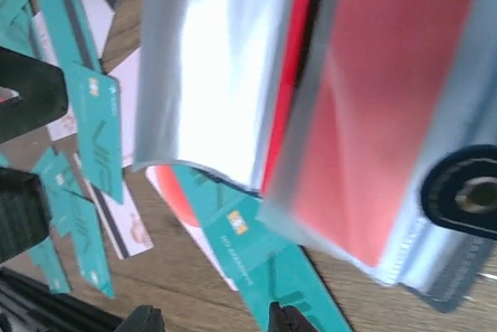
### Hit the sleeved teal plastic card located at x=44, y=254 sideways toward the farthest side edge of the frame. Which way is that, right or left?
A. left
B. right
B.

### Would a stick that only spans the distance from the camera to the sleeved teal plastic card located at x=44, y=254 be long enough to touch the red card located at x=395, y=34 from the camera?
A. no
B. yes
B.

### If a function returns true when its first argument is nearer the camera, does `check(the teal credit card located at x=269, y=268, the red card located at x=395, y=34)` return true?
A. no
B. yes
A.

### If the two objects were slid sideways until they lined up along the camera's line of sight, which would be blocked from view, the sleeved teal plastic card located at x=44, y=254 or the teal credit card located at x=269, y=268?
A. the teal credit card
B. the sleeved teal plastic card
B.

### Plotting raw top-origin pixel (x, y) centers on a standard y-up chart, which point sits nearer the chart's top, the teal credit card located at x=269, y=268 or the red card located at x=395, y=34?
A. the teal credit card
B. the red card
A.

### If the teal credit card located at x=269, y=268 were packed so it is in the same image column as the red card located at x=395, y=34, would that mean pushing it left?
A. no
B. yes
A.

